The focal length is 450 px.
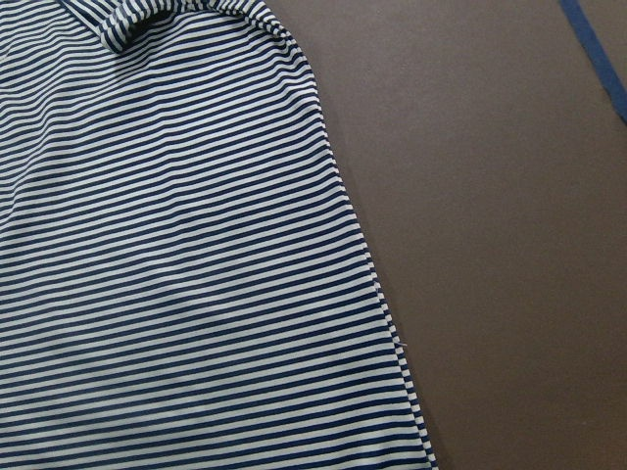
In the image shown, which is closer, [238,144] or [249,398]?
[249,398]

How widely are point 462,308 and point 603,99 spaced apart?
0.15 m

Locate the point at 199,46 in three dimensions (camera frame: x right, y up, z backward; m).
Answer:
(-0.081, 0.132, -0.320)

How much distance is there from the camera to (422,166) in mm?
275

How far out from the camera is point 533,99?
26.8cm

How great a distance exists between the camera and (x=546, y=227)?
0.832 feet

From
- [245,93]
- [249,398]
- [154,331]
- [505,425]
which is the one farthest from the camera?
[245,93]

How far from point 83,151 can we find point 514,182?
288 mm

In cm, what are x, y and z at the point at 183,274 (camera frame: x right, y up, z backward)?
(-8.4, -2.6, -28.9)

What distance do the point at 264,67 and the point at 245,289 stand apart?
0.15 meters

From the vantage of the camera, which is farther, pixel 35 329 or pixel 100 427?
pixel 35 329

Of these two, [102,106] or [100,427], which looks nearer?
[100,427]

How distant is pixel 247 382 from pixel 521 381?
0.501ft

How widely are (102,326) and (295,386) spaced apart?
0.437ft

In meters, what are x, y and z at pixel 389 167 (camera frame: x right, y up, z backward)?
(0.046, 0.040, -0.279)

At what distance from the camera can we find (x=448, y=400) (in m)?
0.25

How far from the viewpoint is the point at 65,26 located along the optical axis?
35.3 cm

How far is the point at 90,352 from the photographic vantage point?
0.953ft

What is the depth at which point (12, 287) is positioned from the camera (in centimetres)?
31.2

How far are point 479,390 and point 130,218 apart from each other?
0.789 ft

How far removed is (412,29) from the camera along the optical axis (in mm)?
293

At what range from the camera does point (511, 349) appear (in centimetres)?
24.5

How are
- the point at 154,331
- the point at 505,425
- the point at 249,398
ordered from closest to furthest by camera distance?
the point at 505,425, the point at 249,398, the point at 154,331
